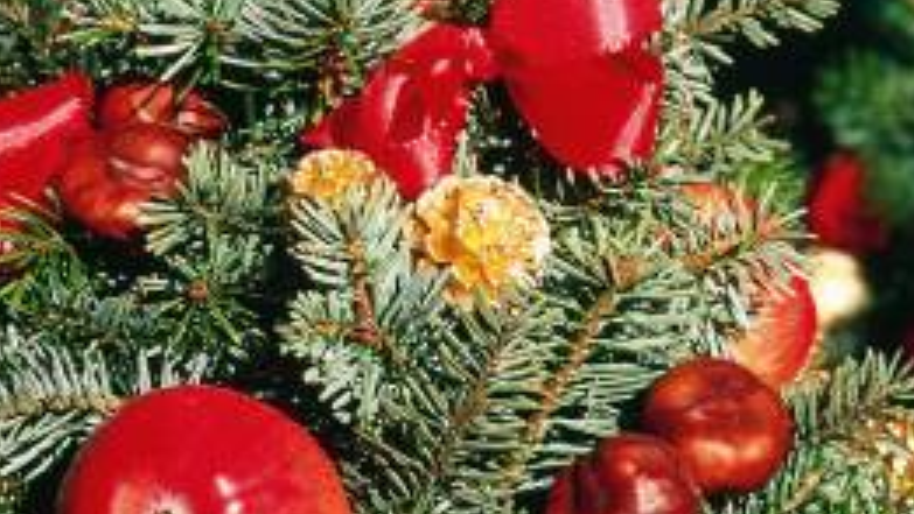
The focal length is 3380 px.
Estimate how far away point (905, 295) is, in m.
1.149
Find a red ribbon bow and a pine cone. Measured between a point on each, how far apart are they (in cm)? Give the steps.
Red ribbon bow: pixel (537, 61), depth ≈ 79.1 cm
Pine cone: pixel (481, 236), depth ≈ 77.3 cm
Difference in the image plane ≈ 4.5 cm
Depth difference = 79.1 - 77.3 = 1.8 cm
Total distance = √(difference in the image plane² + depth difference²) = √(4.5² + 1.8²) = 4.8 cm
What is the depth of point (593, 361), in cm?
79.4
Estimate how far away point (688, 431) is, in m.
0.794
